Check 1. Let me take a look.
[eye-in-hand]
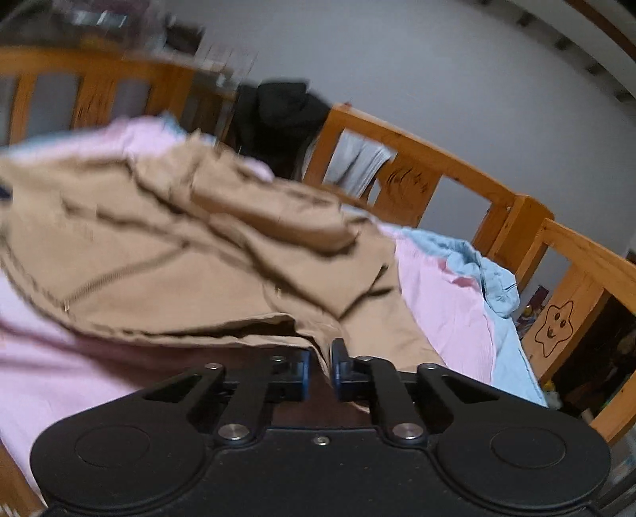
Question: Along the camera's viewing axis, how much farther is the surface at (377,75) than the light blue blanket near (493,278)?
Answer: approximately 1.365 m

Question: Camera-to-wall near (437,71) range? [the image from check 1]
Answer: approximately 1.762 m

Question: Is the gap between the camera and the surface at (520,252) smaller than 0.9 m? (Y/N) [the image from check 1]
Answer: Y

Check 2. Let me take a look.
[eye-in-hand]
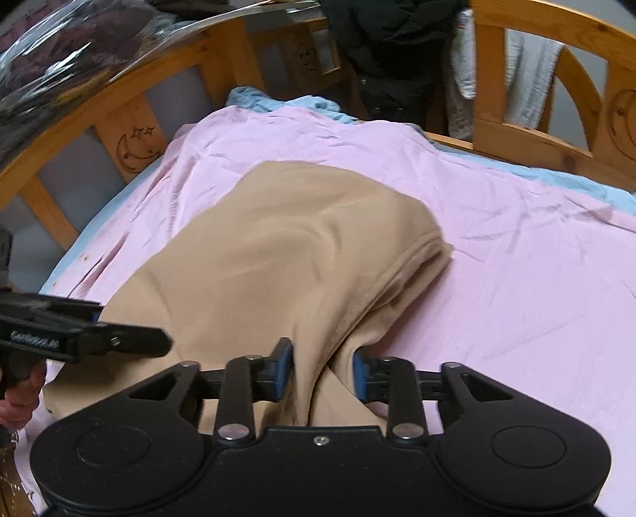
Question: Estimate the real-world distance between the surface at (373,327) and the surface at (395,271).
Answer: approximately 0.030 m

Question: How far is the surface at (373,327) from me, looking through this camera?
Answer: approximately 0.138 m

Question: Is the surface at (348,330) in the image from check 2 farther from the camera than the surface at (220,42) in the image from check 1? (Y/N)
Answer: N

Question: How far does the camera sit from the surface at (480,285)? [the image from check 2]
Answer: approximately 0.231 m

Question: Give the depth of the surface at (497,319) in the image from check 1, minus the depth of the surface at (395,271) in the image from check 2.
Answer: 0.334 m

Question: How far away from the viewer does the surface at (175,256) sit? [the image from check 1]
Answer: approximately 0.291 m

